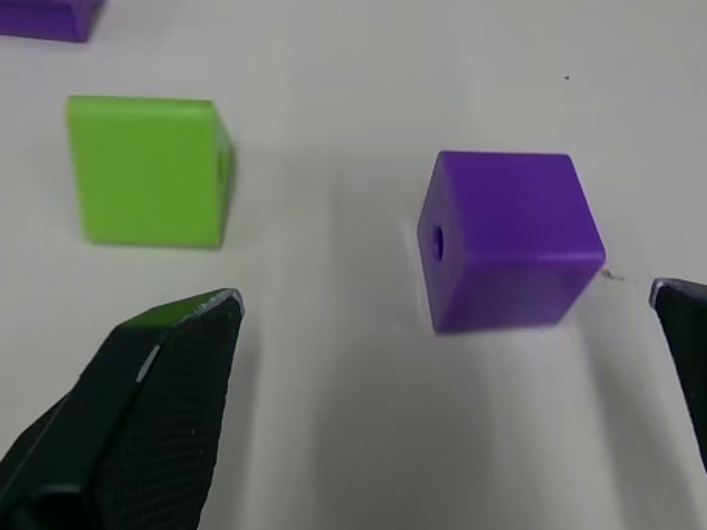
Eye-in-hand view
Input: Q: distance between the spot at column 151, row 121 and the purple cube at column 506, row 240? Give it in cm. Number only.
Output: 7.3
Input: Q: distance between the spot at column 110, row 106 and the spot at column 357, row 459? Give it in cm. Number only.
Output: 8.4
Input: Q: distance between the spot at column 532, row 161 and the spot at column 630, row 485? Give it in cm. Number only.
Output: 7.0
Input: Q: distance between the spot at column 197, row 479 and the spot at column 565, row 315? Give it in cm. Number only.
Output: 9.4
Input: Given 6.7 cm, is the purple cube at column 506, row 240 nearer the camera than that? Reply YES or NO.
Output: NO
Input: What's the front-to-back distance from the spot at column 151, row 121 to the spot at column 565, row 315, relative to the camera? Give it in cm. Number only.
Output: 2.2
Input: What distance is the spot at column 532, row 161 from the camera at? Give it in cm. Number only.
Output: 12.6
